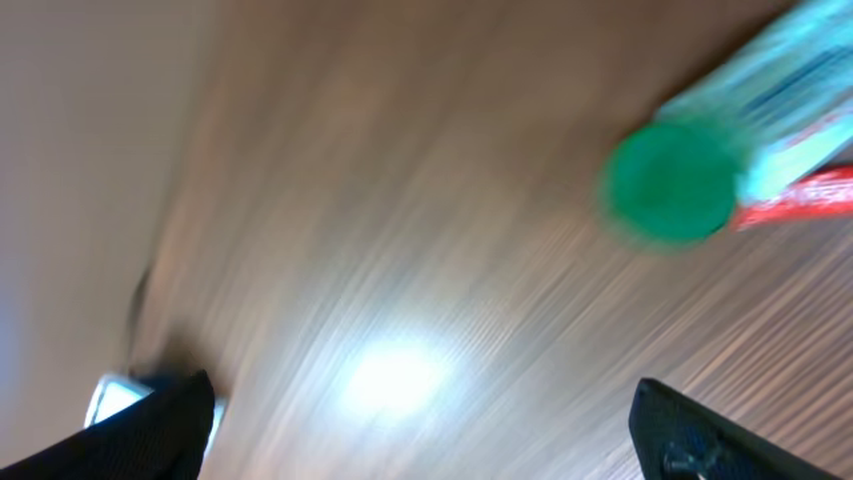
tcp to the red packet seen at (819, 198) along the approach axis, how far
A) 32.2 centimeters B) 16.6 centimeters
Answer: B)
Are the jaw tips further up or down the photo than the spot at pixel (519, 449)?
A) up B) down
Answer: A)
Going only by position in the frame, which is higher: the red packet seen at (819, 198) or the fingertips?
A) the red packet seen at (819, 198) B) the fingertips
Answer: A)
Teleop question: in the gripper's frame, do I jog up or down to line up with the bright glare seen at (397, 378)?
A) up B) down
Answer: B)
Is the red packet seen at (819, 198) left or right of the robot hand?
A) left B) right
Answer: B)
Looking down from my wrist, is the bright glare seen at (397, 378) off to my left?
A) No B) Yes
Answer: B)
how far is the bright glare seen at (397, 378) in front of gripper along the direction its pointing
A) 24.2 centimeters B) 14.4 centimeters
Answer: A)
